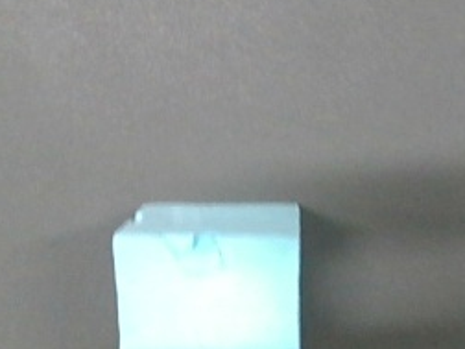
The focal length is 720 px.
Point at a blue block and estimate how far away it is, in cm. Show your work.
Position in the image: (209, 305)
Endpoints: (117, 307), (299, 307)
Span in the image = 299 − 117 = 182 px
Real span ≈ 6.0 cm
Depth = focal length × real span / span in the image = 720 × 6.0 / 182 = 23.7 cm
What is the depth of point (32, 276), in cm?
29.0
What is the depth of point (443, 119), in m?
0.28
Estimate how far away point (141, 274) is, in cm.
23.5
